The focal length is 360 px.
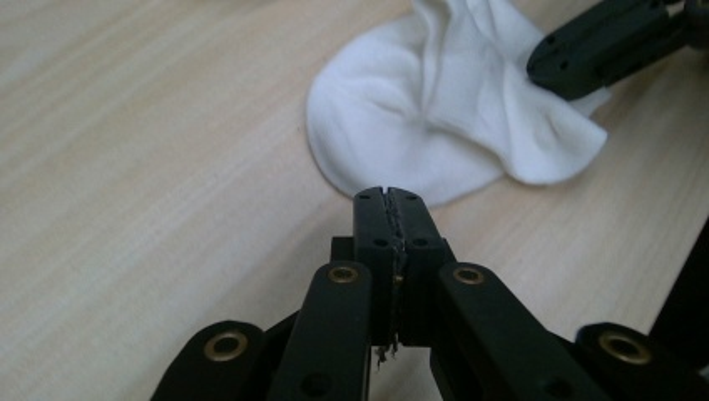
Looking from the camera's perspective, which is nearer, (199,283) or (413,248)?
(413,248)

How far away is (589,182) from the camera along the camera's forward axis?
0.447ft

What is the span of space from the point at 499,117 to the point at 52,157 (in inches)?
6.32

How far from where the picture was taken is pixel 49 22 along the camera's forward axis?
148 millimetres

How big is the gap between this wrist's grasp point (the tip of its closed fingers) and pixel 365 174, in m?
0.022

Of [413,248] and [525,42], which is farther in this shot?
[525,42]

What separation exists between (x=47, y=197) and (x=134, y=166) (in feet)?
0.093

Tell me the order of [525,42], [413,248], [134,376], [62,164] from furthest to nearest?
[525,42]
[62,164]
[134,376]
[413,248]

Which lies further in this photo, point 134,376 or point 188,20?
point 188,20

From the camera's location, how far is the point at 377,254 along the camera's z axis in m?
0.074

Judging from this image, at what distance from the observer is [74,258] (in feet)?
0.372

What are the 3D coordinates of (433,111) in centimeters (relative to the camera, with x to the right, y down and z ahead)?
(2.9, -3.3, 13.4)

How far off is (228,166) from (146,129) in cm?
3.5

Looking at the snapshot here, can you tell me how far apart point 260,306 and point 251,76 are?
0.090 m

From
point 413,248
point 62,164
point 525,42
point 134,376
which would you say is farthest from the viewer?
point 525,42

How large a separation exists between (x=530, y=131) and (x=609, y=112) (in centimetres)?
4.4

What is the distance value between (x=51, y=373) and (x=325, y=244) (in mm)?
85

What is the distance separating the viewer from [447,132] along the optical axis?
0.446 ft

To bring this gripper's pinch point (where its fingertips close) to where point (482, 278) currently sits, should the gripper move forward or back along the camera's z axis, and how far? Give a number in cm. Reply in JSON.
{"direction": "back", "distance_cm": 4.7}

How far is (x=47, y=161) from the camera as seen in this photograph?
12.5cm

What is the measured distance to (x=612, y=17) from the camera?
0.121 metres

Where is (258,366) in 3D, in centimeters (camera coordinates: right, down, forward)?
(-1.5, 2.5, 5.5)

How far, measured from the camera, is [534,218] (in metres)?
0.129

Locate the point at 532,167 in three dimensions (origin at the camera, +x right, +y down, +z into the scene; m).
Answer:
(0.065, -0.012, 0.133)

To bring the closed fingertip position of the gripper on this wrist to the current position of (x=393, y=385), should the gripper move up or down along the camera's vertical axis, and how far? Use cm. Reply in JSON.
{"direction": "down", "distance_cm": 4.6}

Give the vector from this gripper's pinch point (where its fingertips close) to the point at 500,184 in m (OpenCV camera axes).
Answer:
(0.044, -0.013, 0.020)

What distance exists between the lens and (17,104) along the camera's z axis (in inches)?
5.23
